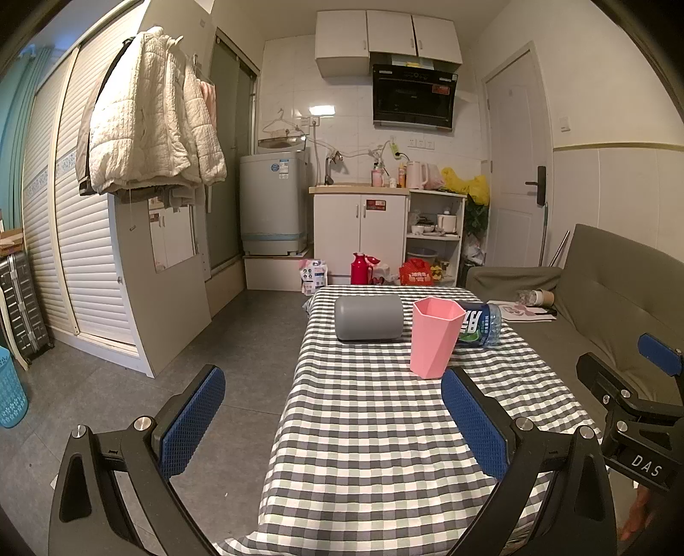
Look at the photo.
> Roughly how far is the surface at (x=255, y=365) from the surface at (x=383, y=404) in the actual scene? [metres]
0.99 meters
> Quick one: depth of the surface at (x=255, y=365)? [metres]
1.16 meters
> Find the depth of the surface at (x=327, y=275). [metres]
2.06 meters
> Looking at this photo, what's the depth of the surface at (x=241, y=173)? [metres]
1.75 meters
